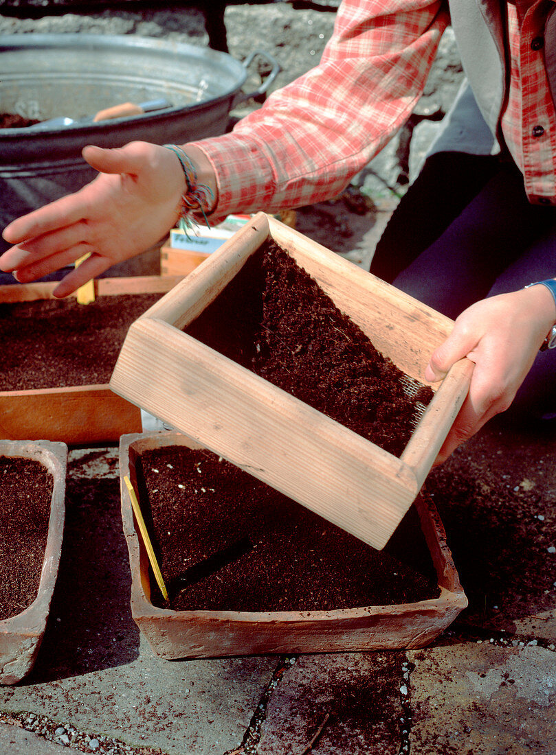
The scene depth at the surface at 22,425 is 107 centimeters.
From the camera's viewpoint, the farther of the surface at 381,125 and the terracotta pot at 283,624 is the surface at 381,125.
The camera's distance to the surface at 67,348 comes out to 121 centimeters.
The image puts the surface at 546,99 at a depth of 102 centimeters.
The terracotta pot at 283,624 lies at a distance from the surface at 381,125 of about 64 centimeters.
